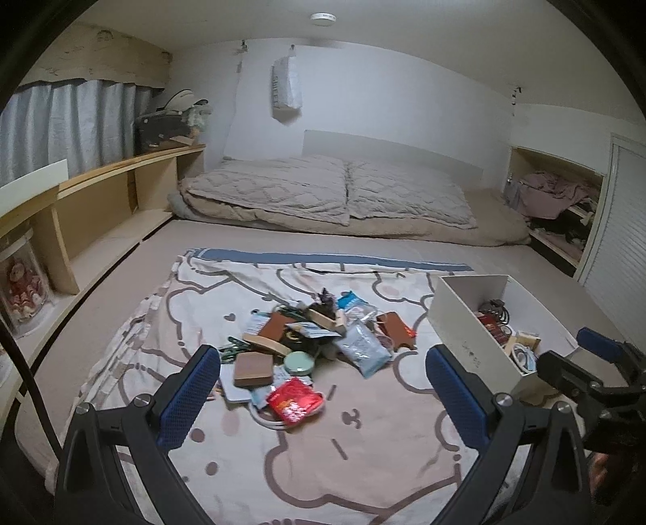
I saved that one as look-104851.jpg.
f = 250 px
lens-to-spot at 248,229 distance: 0.94 meters
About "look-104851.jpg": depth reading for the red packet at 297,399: 0.34 meters
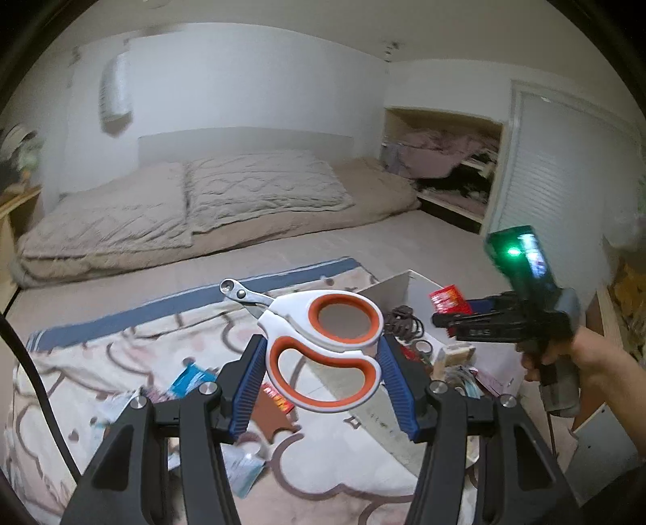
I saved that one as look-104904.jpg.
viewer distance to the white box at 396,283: 0.49 meters
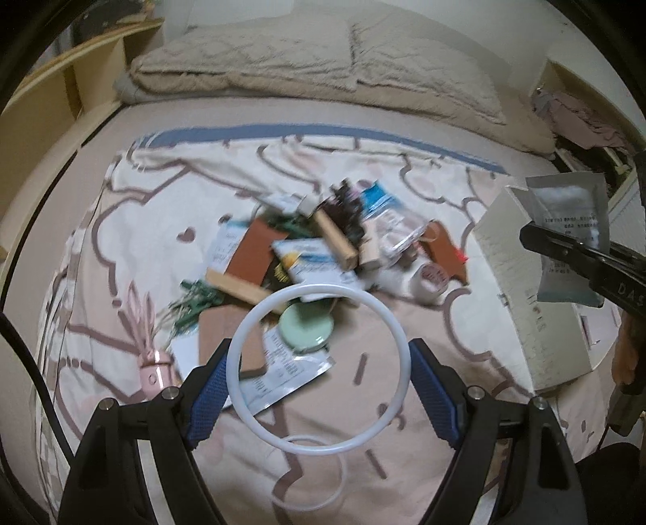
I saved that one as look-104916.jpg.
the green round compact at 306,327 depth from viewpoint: 0.25 meters
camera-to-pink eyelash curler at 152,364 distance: 0.21 meters
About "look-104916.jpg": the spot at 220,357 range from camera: 0.10 meters
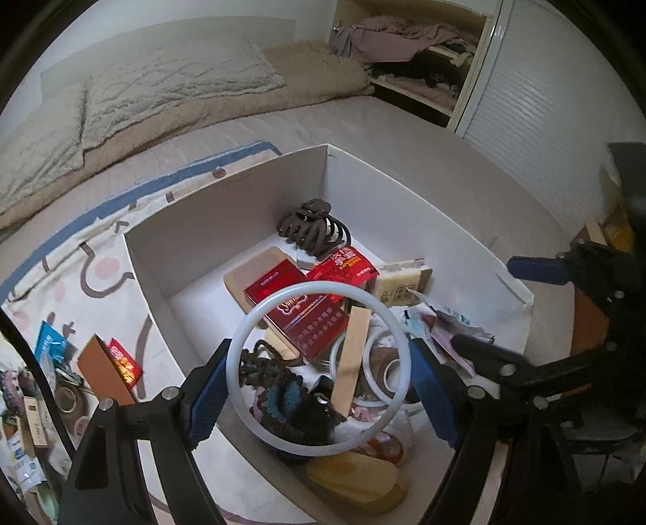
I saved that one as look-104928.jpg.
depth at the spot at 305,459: 0.18 meters
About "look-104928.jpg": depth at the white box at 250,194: 0.27 meters
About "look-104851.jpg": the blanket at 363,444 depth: 0.30 meters
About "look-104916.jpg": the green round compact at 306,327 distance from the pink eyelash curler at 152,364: 0.18 meters
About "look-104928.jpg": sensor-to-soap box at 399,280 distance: 0.27 meters
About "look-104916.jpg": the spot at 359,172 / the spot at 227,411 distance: 0.42 meters
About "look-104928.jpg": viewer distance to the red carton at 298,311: 0.23 meters
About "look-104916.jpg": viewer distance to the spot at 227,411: 0.21 meters
